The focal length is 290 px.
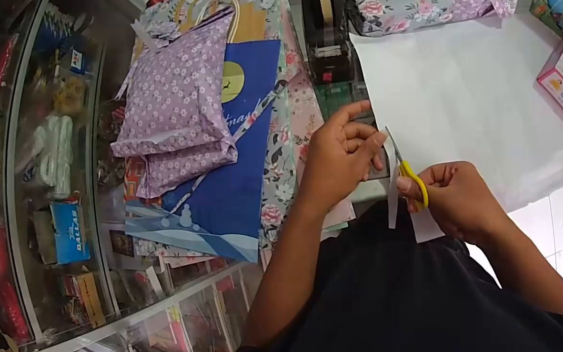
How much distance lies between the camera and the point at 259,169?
404 mm

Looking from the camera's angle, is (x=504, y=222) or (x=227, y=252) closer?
(x=504, y=222)

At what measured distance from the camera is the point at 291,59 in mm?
416

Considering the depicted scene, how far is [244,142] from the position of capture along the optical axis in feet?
1.37

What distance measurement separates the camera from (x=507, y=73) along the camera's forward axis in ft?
1.09

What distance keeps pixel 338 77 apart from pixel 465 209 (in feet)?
0.80

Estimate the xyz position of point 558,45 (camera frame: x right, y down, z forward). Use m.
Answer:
(0.473, -0.228, 0.297)

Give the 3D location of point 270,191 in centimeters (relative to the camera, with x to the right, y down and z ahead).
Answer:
(-1.6, 2.1, 41.2)

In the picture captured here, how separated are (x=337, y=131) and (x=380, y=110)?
0.217ft

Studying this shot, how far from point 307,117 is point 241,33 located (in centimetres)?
18.8

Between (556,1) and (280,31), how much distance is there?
47.7 centimetres

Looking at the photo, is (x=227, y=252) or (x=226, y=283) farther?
(x=226, y=283)

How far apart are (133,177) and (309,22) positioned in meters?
0.38

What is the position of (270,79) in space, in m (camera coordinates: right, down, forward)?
(-0.020, -0.141, 0.420)

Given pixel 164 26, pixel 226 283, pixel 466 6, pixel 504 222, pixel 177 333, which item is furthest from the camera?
pixel 226 283

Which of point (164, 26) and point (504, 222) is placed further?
point (164, 26)

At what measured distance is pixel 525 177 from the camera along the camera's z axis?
12.44 inches

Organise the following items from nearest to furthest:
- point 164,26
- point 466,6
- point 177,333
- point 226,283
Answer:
point 466,6, point 164,26, point 177,333, point 226,283

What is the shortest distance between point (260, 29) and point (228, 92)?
0.12m

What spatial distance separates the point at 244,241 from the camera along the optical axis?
0.40 m

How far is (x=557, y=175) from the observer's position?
0.985 feet

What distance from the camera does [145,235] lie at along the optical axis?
46.0cm

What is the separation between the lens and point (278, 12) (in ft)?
1.39
